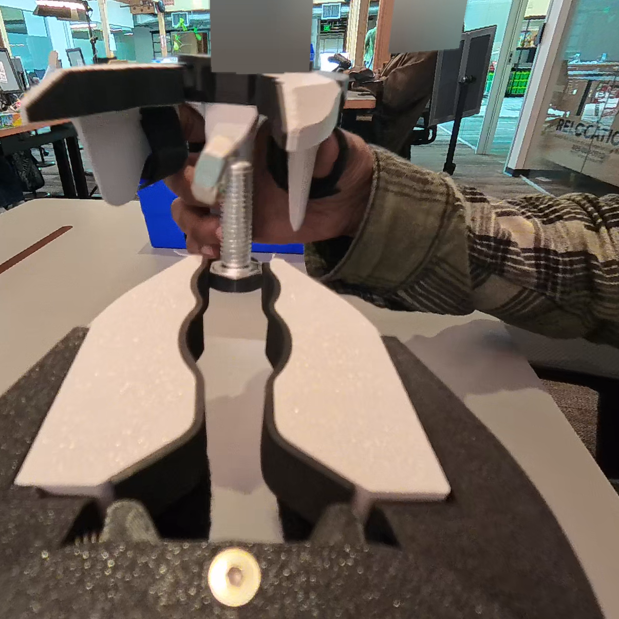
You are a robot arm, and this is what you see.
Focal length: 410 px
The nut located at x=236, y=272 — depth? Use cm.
12.2 centimeters.

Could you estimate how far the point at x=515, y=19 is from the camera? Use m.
4.372 meters.

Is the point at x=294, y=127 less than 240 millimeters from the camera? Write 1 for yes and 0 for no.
1

